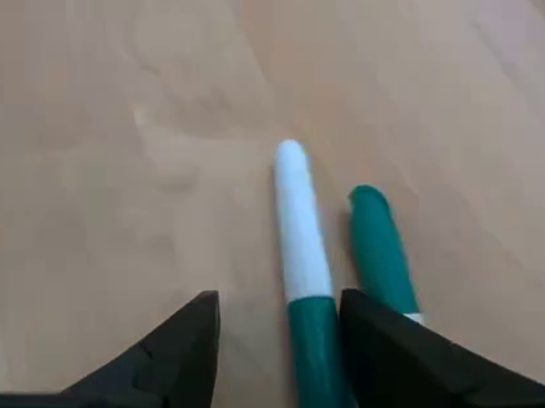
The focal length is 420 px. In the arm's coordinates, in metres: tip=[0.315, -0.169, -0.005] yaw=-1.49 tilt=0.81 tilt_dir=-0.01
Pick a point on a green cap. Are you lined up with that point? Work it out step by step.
Green cap: pixel (321, 369)
Spot straight below the gripper: (272, 312)
Gap right in the image: about 0.009 m
Gap up in the image: about -0.016 m
Image right, in the arm's axes = (cos(yaw), sin(yaw)) = (cos(-1.49), sin(-1.49)) = (0.081, -0.997)
Image up, in the arm's axes = (-sin(yaw), cos(yaw)) = (0.997, 0.081)
Move = gap right * image right + gap up * image up = 0.009 * (0.081, -0.997) + (-0.016) * (0.997, 0.081) = (-0.015, -0.010) m
Target = tip + move = (0.315, -0.169) + (-0.015, -0.010) = (0.300, -0.179) m
Distance to move = sqrt((-0.015)^2 + (-0.010)^2) = 0.018 m
Lined up (within 0.02 m)? 0.018 < 0.02, so yes
